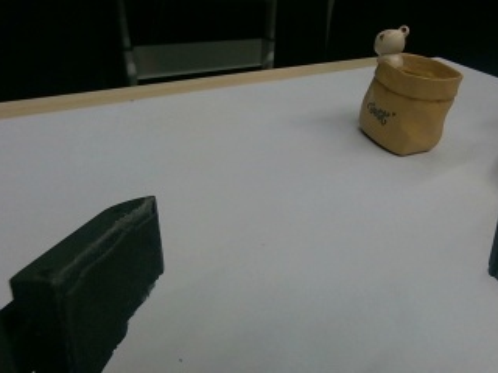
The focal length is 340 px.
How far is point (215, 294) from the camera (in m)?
0.18
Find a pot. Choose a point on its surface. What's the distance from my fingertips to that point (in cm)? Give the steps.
Where the fingertips would meet: pixel (324, 208), depth: about 11.4 cm
Pot: pixel (408, 104), depth: about 29.9 cm
Forward = object depth - fingertip depth = 29.9 - 11.4 = 18.5 cm
Right of the fingertips: about 9.1 cm
Down from the fingertips: about -8.0 cm
Total distance = sqrt(forward^2 + right^2 + down^2) = sqrt(18.5^2 + 9.1^2 + (-8.0)^2) = 22.1 cm
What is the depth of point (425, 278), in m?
0.21
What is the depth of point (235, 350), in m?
0.16
